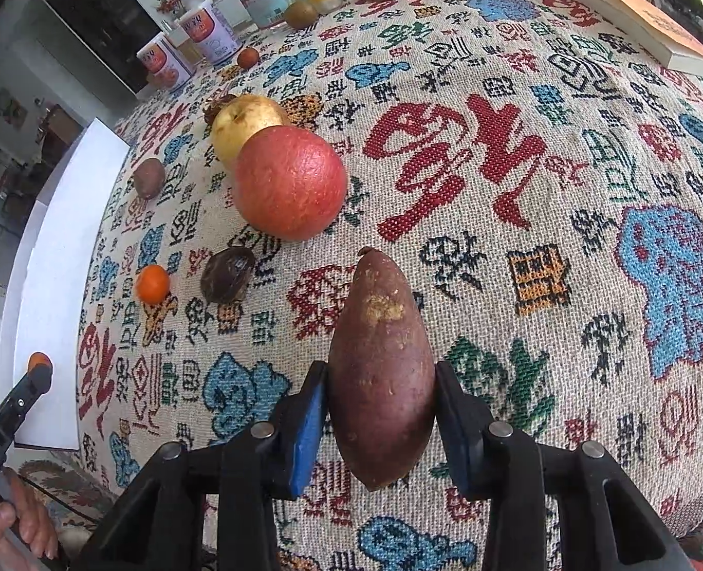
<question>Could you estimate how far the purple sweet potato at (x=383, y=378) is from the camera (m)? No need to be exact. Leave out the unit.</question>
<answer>0.09</answer>
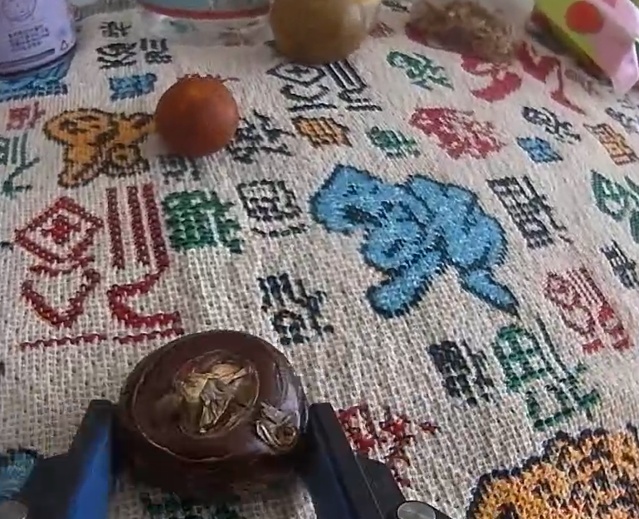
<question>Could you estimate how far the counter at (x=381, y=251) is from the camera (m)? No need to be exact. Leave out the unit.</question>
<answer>0.17</answer>
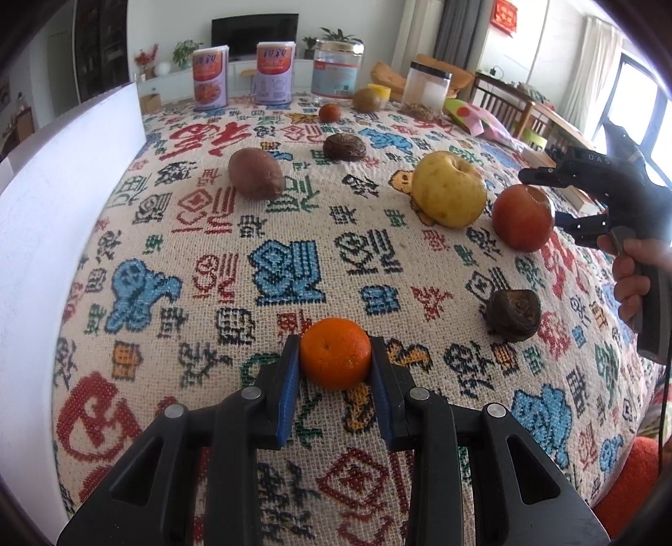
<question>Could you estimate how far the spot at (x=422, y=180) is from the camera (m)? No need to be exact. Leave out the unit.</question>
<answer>0.19</answer>
